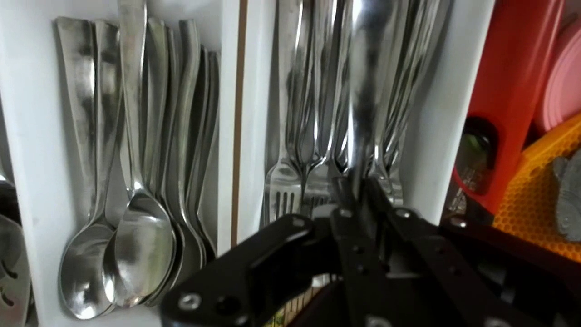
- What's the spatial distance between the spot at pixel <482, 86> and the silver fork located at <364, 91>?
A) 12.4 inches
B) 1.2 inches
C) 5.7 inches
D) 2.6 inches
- D
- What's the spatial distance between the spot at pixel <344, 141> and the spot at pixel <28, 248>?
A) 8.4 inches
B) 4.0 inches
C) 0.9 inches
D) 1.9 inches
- A
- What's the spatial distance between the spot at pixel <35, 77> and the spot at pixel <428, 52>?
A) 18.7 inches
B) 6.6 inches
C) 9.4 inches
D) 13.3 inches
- C
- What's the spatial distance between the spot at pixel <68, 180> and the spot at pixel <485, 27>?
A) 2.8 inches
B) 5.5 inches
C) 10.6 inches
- C
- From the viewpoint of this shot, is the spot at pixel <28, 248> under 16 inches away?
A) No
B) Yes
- B
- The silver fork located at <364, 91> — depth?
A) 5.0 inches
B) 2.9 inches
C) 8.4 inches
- C
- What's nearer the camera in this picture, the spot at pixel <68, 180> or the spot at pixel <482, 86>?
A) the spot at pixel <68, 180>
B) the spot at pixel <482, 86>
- B
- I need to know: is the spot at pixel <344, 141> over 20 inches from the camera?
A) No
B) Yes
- A
